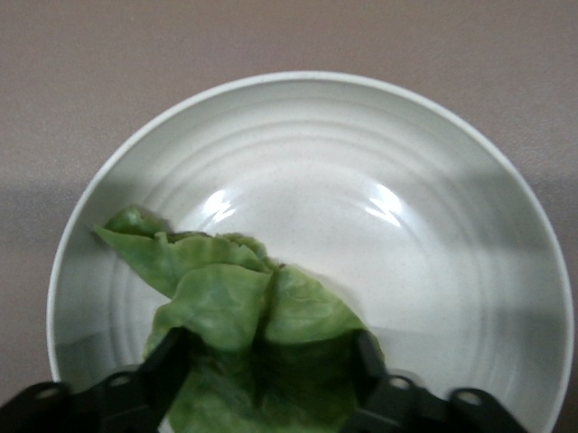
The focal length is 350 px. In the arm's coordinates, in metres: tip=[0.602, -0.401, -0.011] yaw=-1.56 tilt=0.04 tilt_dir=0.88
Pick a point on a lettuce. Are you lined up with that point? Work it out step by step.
Lettuce: pixel (272, 372)
Going straight down, the gripper lands at: (269, 352)
Error right in the image ~ 0.004 m
Error up in the image ~ 0.003 m
Image right, in the arm's axes = (cos(yaw), sin(yaw)) = (cos(-1.56), sin(-1.56)) = (0.011, -1.000)
Image up, in the arm's axes = (-sin(yaw), cos(yaw)) = (1.000, 0.011)
Move = error right * image right + error up * image up = 0.004 * (0.011, -1.000) + 0.003 * (1.000, 0.011) = (0.003, -0.004) m
Target = tip + move = (0.602, -0.401) + (0.003, -0.004) = (0.605, -0.405) m
Distance to move = sqrt(0.003**2 + (-0.004)**2) = 0.005 m
Lined up (within 0.02 m)? 0.005 < 0.02, so yes
